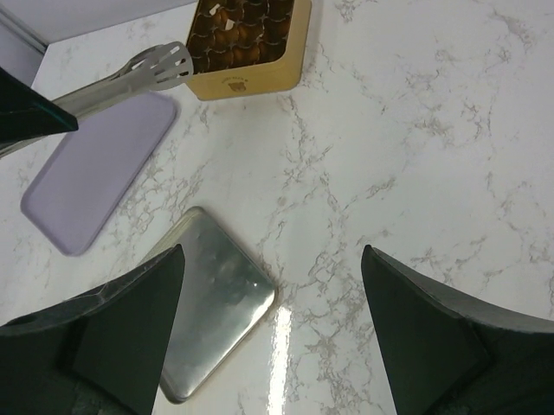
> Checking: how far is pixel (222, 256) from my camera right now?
About 44.0 centimetres.
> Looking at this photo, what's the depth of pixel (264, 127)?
The camera is 48.8 centimetres from pixel (264, 127).
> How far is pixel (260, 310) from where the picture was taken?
It's 39.6 centimetres away.
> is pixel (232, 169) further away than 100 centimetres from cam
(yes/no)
No
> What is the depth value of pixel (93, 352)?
7.6 centimetres or so.
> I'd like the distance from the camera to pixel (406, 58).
44.1 centimetres from the camera.
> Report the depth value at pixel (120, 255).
It's about 50.6 centimetres away.
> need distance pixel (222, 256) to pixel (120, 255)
The distance is about 17.8 centimetres.
